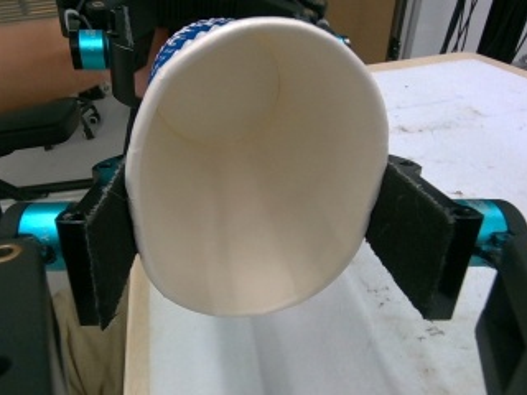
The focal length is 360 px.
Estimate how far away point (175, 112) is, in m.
0.154
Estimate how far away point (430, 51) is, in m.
1.806
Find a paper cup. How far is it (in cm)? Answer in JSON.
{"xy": [256, 155], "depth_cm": 15.8}
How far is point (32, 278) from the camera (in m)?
0.063
